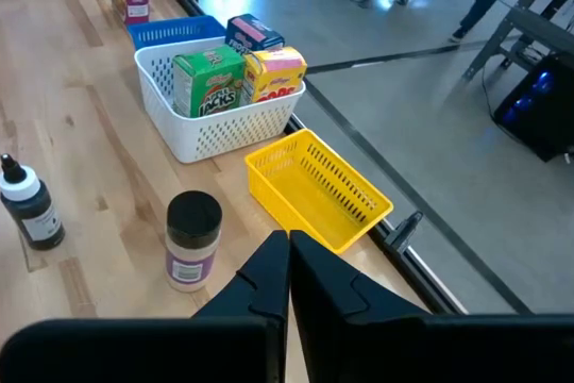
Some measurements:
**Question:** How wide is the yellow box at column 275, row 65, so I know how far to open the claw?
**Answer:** About 0.082 metres

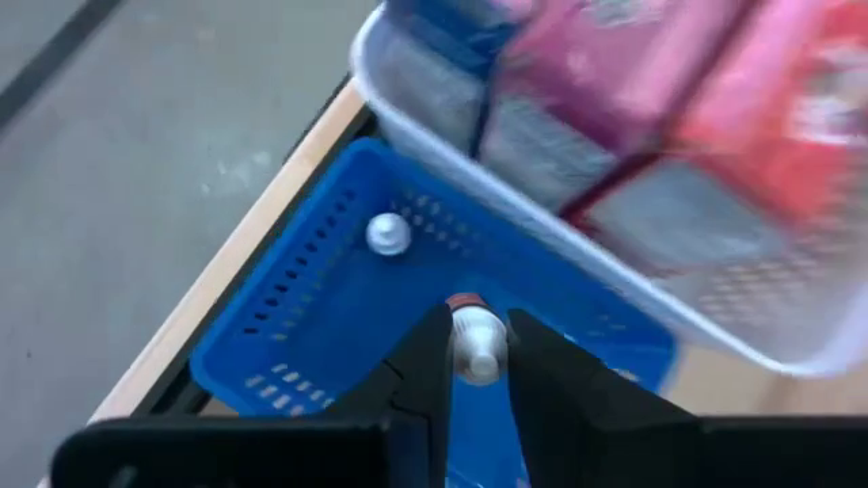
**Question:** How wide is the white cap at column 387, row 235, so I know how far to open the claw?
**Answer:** About 0.019 metres

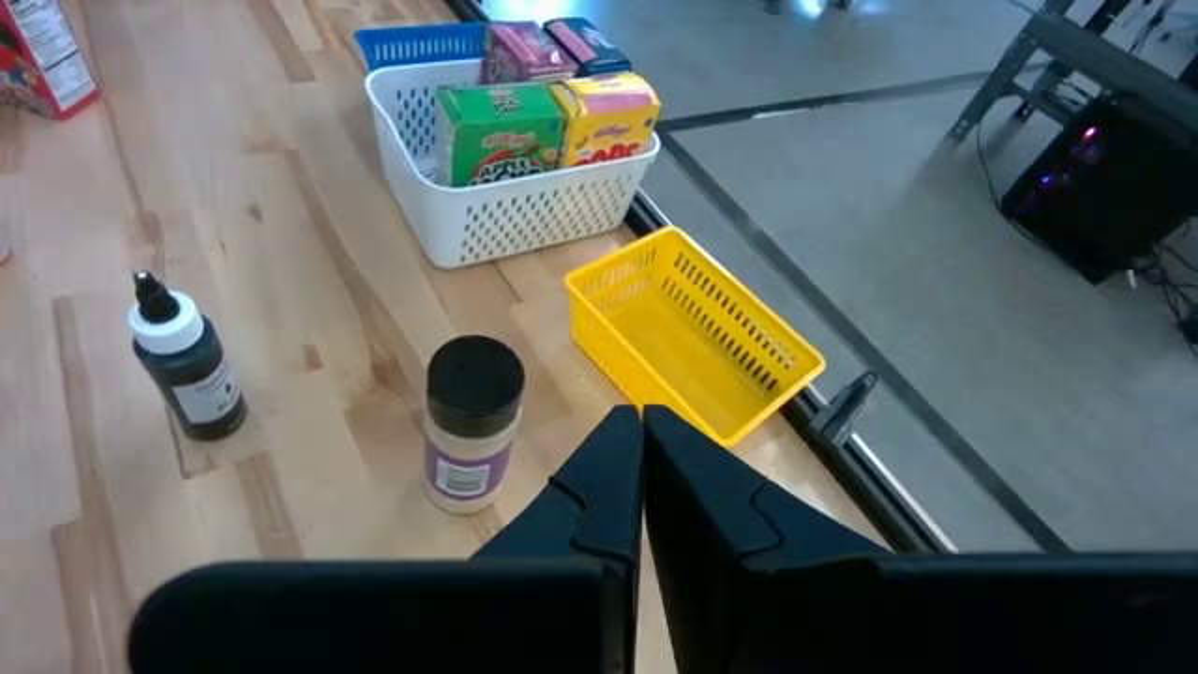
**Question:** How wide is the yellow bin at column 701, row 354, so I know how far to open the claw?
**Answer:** About 0.160 metres

